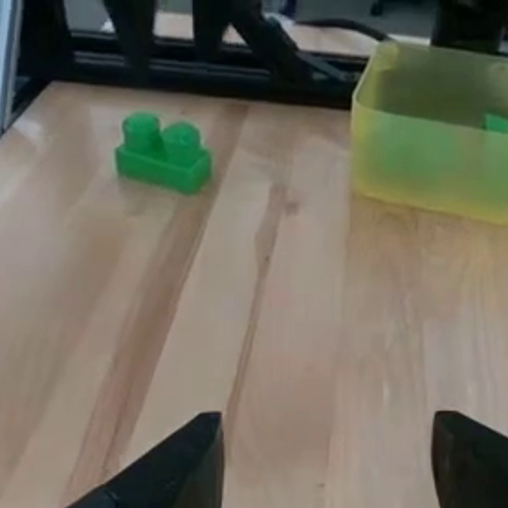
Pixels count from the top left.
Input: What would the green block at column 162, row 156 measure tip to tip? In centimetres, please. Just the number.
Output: 6.2
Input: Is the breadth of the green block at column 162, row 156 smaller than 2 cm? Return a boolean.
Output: false
